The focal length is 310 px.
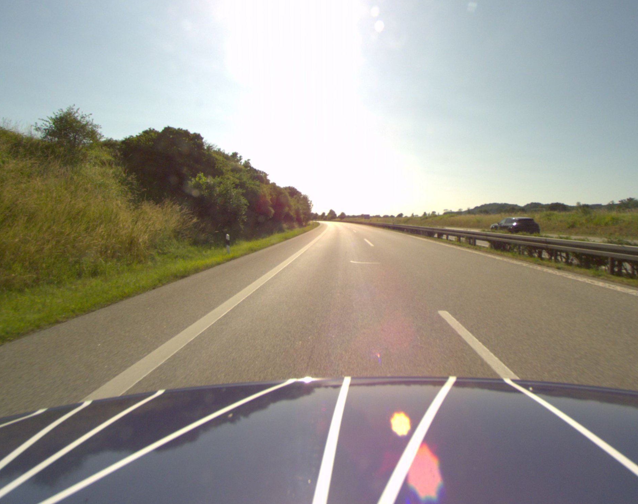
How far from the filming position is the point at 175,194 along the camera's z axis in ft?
75.7

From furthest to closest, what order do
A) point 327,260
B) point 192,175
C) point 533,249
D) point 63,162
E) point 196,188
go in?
point 192,175
point 196,188
point 63,162
point 327,260
point 533,249

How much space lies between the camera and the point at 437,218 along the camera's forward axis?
244 feet

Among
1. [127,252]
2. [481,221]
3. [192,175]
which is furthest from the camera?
[481,221]

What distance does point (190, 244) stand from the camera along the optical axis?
60.2 feet

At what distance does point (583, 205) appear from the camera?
30.6 m

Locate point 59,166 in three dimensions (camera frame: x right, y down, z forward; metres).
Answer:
(-12.22, -4.14, 15.71)

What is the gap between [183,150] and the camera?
2461cm

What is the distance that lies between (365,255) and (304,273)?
14.8ft

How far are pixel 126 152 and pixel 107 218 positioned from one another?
1197 centimetres

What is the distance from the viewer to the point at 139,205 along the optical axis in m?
18.4

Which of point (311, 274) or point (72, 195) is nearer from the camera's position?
point (311, 274)

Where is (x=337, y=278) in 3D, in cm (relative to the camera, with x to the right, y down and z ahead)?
(57, 72, 879)

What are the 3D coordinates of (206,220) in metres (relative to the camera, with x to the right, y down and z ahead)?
(-7.85, -2.33, 22.82)

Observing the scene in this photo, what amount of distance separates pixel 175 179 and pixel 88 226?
1113 centimetres

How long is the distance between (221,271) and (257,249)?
6230 mm

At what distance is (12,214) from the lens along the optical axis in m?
10.5

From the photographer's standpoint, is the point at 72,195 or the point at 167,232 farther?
the point at 167,232

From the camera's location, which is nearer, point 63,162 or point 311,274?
point 311,274

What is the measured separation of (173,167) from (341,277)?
2168cm

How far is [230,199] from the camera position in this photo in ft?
81.2

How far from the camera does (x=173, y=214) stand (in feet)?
61.0

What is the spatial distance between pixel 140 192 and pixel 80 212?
24.9 ft
